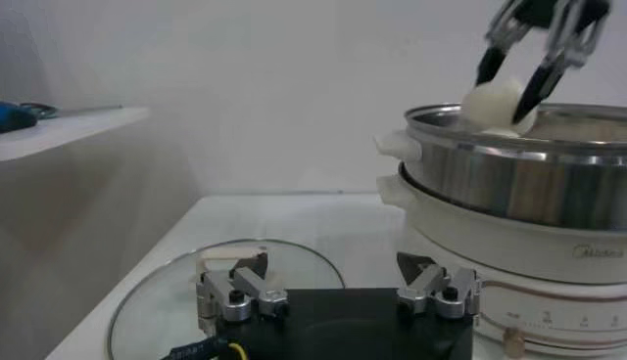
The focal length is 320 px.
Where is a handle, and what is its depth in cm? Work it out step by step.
Position in the image: (397, 145)
Opposite edges: (375, 145), (420, 145)
Size in the image = 420 - 375 = 45 px
Physical size ≈ 4.9 cm
Depth = focal length · physical size / size in the image = 320 · 4.9 / 45 = 34.8 cm
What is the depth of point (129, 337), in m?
0.35
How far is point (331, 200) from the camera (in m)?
0.72
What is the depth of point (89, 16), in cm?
63.6
